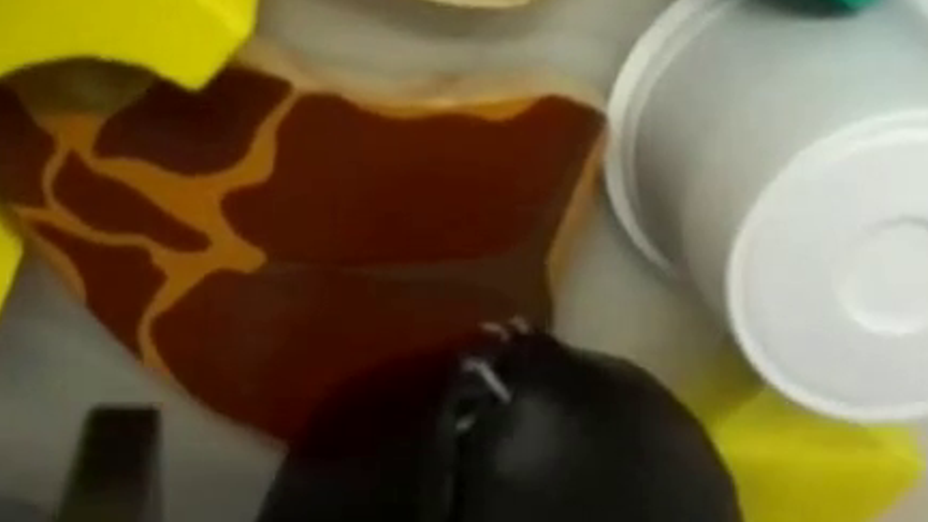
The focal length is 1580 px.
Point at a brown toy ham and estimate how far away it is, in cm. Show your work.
Position in the image: (291, 228)
Endpoints: (15, 219), (552, 283)
Apparent size = √((552 − 15)² + (283 − 219)²) = 541 px
Real size ≈ 7.0 cm
Distance = focal length × real size ÷ apparent size = 1580 × 7.0 ÷ 541 = 20.4 cm
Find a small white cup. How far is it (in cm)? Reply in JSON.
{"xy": [834, 190], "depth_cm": 17.1}
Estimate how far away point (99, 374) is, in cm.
23.9
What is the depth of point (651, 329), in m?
0.228
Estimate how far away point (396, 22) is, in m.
0.207
